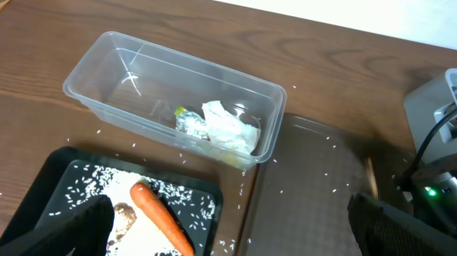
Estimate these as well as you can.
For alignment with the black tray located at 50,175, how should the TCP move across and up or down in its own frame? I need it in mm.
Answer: left: 275 mm, down: 170 mm
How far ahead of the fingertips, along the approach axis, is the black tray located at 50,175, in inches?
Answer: 9 in
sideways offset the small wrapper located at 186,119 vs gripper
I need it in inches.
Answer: left: 3 in
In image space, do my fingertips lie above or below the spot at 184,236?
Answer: above
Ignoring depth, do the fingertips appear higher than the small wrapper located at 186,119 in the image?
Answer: no
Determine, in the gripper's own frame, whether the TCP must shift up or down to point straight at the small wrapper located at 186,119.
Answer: down
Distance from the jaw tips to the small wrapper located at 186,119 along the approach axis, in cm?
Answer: 31 cm
